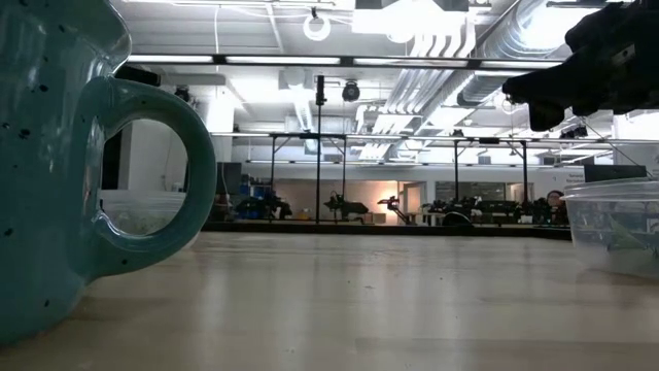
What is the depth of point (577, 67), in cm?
36.5
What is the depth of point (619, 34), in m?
0.331
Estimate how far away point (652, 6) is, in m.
0.380
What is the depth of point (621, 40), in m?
0.363
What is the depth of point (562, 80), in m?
0.373
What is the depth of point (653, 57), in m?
0.293
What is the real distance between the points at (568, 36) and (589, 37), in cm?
3.1
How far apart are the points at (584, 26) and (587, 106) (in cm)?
9.2
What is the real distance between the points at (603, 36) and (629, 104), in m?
0.081
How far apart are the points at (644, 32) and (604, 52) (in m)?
0.073
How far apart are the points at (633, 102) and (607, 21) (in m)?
0.094
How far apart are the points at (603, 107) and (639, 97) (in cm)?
3.2
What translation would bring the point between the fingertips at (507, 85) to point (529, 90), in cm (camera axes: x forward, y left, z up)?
-1.5, -1.8, -1.0
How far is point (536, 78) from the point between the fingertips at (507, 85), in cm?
3.0
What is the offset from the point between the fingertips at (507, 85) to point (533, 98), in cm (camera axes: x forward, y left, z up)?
0.2, -3.2, -1.5
